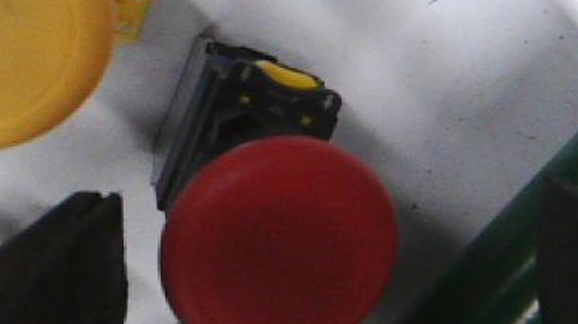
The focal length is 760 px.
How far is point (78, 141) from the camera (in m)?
0.18
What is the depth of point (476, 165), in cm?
21.2
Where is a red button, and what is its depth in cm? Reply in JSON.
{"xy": [278, 239], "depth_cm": 11.9}
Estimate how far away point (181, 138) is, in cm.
15.7
